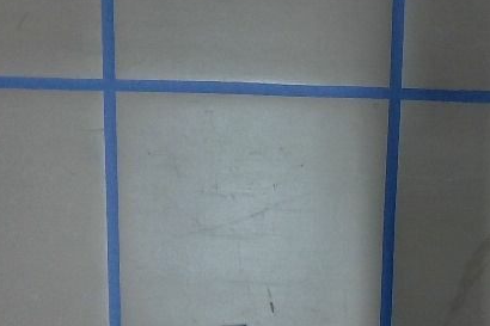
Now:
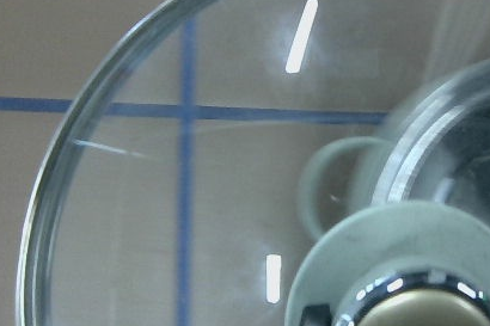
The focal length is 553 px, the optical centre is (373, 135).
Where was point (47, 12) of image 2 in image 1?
out of view
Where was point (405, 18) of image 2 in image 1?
out of view
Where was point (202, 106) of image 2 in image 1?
out of view
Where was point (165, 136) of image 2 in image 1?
out of view
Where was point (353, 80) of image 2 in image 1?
out of view
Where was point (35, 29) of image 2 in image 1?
out of view
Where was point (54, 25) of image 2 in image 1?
out of view
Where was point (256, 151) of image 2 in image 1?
out of view
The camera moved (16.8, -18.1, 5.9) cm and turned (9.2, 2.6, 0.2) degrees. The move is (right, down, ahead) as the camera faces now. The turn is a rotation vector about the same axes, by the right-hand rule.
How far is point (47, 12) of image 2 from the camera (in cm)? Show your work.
In image 1: out of view, so can't triangulate
Estimated depth ≈ 41.3 cm
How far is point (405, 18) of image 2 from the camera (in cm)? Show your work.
In image 1: out of view, so can't triangulate
Estimated depth ≈ 41.6 cm
